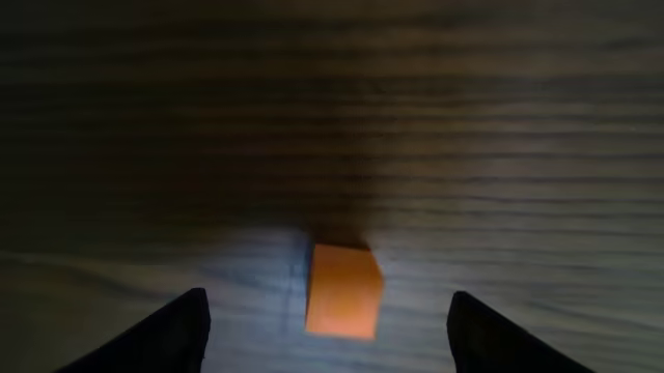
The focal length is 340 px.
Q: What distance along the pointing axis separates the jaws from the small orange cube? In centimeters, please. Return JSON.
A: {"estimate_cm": 2.7}
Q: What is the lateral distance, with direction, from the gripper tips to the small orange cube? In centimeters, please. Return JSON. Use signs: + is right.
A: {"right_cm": 0.6}
